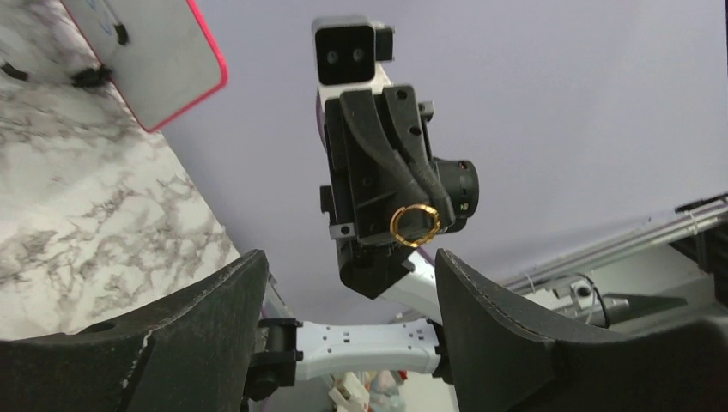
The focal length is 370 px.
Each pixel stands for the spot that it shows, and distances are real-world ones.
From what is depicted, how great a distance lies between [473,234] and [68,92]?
70.4 centimetres

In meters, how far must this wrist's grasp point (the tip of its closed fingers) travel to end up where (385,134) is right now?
0.11

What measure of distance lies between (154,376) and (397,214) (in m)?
0.13

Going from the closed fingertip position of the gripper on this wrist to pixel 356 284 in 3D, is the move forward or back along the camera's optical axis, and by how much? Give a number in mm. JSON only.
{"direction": "forward", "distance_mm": 215}

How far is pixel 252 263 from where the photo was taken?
126mm

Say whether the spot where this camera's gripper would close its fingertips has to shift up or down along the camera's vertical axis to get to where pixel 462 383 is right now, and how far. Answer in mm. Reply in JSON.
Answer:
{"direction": "down", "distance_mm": 30}

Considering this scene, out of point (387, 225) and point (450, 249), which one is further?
point (450, 249)

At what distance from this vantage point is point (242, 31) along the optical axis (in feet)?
2.06

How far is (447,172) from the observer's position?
0.33 m

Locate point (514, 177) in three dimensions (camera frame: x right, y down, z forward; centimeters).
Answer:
(28.4, -6.4, 71.5)

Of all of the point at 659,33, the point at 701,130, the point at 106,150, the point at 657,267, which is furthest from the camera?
the point at 657,267

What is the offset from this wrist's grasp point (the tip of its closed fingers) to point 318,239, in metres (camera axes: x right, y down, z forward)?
(-0.096, 0.041, 0.633)

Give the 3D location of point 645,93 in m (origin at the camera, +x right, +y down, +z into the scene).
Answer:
(0.490, -0.207, 0.648)

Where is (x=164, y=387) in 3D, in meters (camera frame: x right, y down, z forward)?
(-0.039, 0.034, 0.071)

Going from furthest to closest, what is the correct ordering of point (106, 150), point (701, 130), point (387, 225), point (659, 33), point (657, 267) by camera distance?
point (657, 267) > point (701, 130) > point (659, 33) > point (106, 150) > point (387, 225)

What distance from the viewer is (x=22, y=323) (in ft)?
1.10

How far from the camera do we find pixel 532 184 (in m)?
0.72

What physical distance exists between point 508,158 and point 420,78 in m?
0.23

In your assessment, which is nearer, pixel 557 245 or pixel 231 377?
pixel 231 377

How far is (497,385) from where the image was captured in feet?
0.25

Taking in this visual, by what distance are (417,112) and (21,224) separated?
0.41 meters

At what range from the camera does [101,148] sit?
504 mm

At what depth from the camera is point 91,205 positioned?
452 mm

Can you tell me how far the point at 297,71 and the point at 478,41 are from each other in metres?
0.32

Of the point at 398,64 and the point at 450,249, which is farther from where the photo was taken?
the point at 450,249

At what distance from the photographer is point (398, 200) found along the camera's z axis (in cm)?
19.6

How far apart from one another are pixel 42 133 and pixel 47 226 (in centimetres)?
11.9
